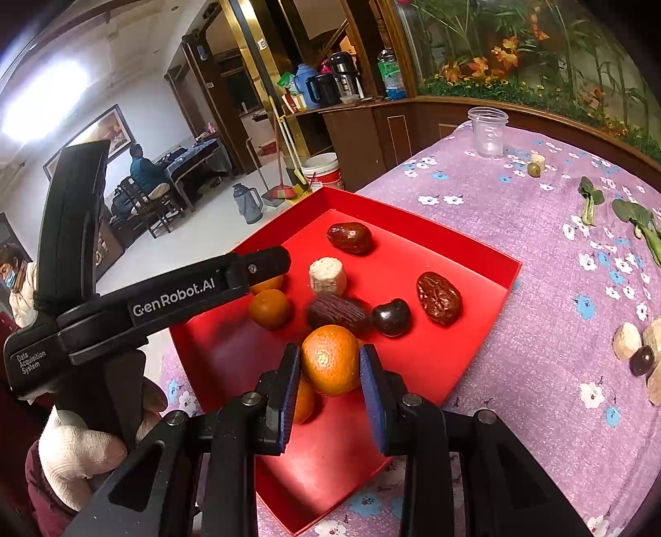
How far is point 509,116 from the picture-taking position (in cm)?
74.0

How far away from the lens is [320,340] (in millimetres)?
118

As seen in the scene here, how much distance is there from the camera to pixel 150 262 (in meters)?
2.345

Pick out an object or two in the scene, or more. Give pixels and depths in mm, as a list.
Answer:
- red tray (467, 252): 190 mm
- orange (330, 358): 112 mm
- table (537, 330): 144 mm

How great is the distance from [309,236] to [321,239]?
17mm

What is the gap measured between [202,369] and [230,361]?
1.12 inches

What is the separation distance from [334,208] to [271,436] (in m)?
0.278

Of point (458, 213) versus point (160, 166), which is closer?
point (458, 213)

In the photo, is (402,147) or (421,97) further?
(402,147)

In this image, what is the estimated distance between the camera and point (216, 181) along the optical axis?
349.8 cm

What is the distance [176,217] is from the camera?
3076 mm

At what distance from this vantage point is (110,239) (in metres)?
2.844

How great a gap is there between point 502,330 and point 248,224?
7.119 ft

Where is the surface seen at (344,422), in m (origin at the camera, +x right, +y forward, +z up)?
(0.011, 0.147, -0.089)

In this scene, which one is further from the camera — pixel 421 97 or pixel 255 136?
pixel 255 136

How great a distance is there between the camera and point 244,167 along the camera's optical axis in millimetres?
3241

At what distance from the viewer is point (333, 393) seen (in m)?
0.113

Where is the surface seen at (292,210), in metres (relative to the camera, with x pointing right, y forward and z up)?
(-0.039, 0.277, 0.084)
